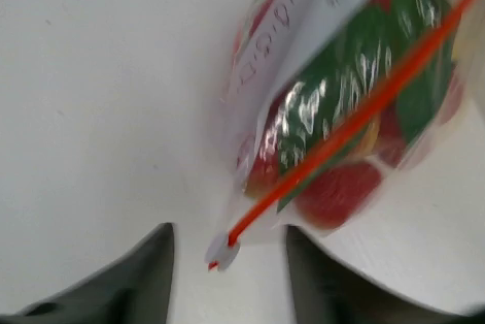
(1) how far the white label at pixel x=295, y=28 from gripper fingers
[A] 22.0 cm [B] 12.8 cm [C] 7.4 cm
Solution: B
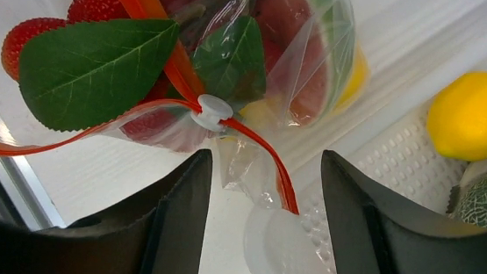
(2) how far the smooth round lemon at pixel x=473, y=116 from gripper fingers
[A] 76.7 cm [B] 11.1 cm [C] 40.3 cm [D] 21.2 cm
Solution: D
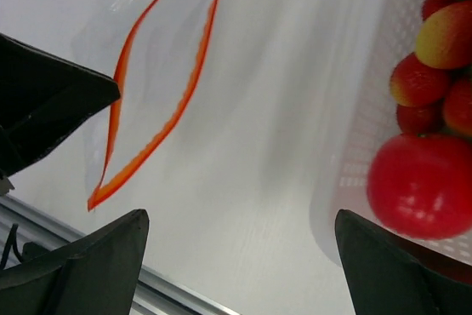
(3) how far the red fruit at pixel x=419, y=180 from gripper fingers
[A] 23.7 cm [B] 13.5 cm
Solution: B
